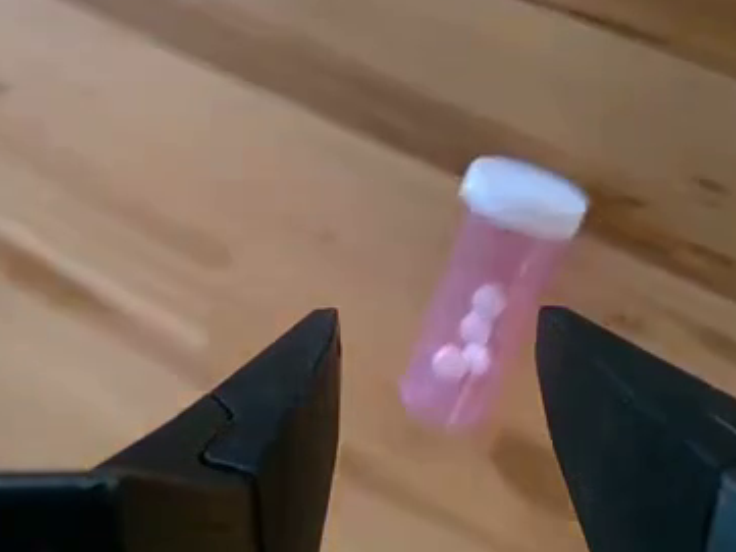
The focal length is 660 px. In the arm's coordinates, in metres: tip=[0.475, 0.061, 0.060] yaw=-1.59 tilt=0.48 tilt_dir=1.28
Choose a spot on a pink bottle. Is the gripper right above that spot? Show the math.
Pink bottle: pixel (524, 202)
Where the gripper would land: (537, 247)
Error right in the picture ≈ -0.002 m
Error up in the picture ≈ 0.013 m
Picture right, in the arm's axes = (cos(yaw), sin(yaw)) = (cos(-1.59), sin(-1.59)) = (-0.019, -1.000)
Picture up, in the arm's axes = (-sin(yaw), cos(yaw)) = (1.000, -0.019)
Move = error right · picture right + error up · picture up = -0.002 · (-0.019, -1.000) + 0.013 · (1.000, -0.019) = (0.013, 0.002) m
Goal = tip + move = (0.475, 0.061) + (0.013, 0.002) = (0.488, 0.063) m
Distance to move = √(0.013² + 0.002²) = 0.013 m
Lined up (within 0.02 m)? 0.013 < 0.02, so yes
